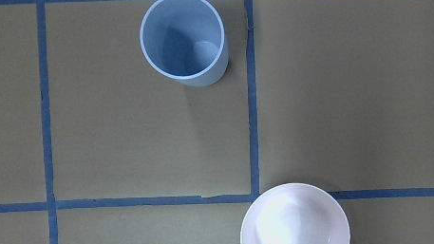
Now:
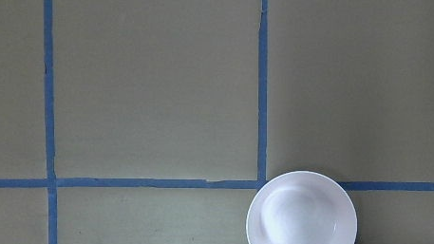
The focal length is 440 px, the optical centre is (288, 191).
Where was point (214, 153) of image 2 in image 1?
[207, 169]
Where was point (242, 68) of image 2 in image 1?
[231, 85]
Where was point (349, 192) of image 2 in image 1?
[342, 201]
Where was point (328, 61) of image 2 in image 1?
[315, 73]
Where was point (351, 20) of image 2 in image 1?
[336, 32]
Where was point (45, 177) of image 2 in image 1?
[44, 200]
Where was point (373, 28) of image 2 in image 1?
[358, 38]
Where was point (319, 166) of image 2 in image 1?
[312, 177]
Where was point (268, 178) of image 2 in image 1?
[261, 191]
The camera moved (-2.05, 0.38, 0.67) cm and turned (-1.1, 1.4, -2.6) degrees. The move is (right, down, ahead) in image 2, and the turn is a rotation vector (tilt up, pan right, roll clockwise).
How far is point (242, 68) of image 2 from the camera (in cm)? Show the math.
Match in image 1: (231, 85)
Lens distortion: small
Corrected for the turn = (231, 85) rotated by (1.1, -1.4, 2.6) degrees = (225, 73)
Parallax in x = 225 − 242 = -17 px
Pixels from centre = 225 − 288 = -63 px
Depth = (focal length × move right − pixels from centre × move ahead) / parallax = (440 × (-2.05) − (-63) × 0.67) / (-17) = (-902 − (-42.21)) / (-17) = -859.79 / (-17) = 50.6 cm
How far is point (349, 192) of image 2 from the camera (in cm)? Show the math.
Match in image 1: (342, 201)
Lens distortion: small
Corrected for the turn = (342, 201) rotated by (1.1, -1.4, 2.6) degrees = (331, 195)
Parallax in x = 331 − 349 = -18 px
Pixels from centre = 331 − 288 = 43 px
Depth = (focal length × move right − pixels from centre × move ahead) / parallax = (440 × (-2.05) − 43 × 0.67) / (-18) = (-902 − 28.81) / (-18) = -930.81 / (-18) = 51.7 cm
